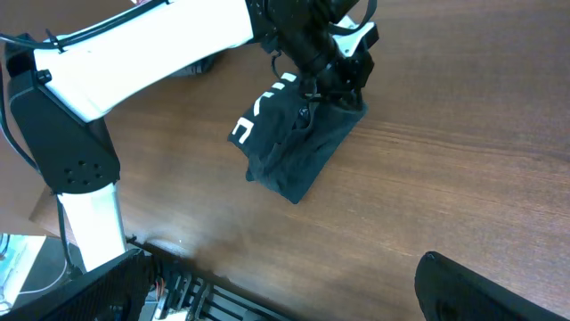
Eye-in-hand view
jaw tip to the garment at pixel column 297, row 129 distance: 42.5cm
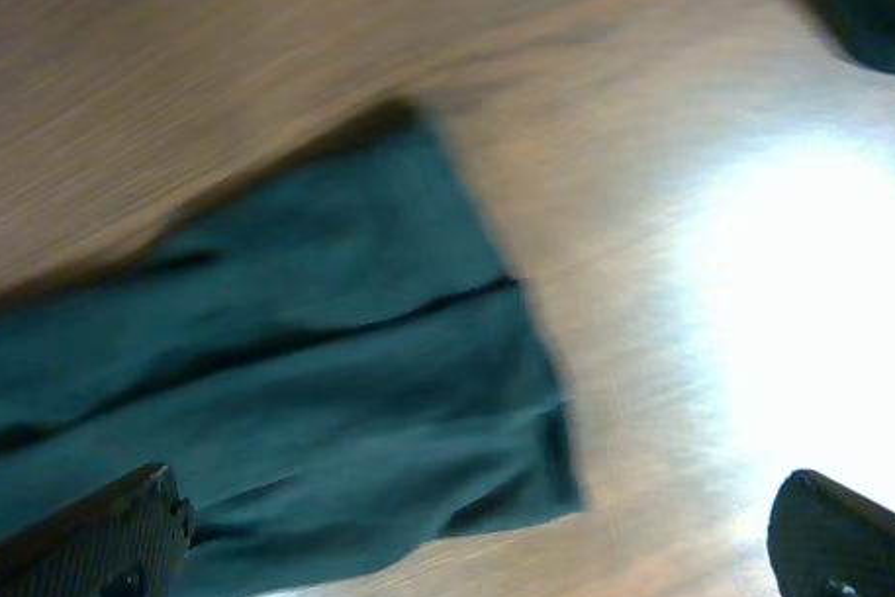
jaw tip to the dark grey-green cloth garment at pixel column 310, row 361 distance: 16.2cm
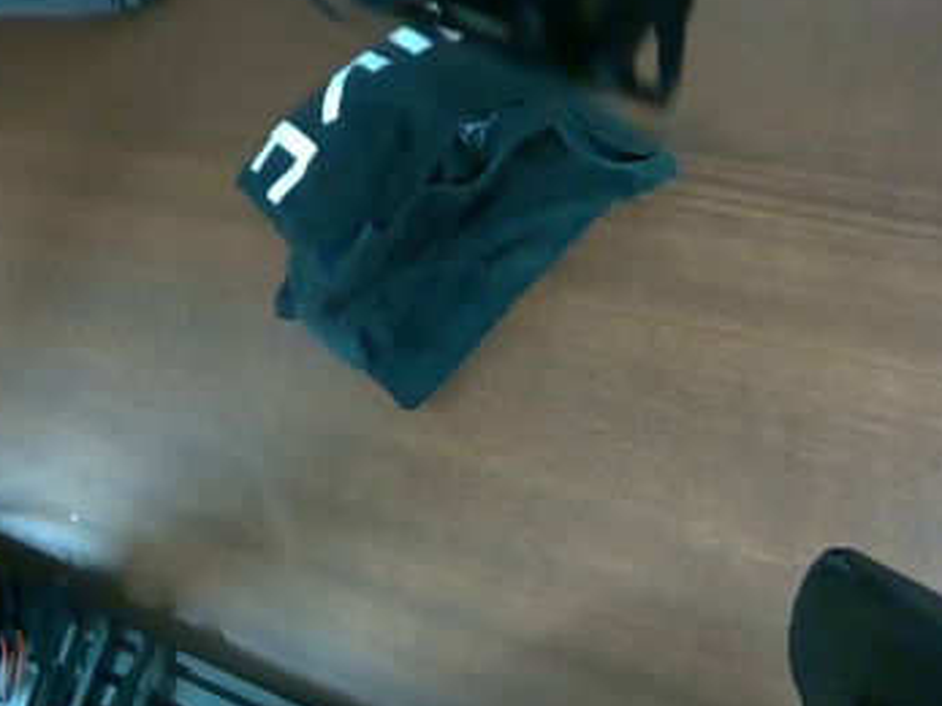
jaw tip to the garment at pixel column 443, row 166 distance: 43.5cm
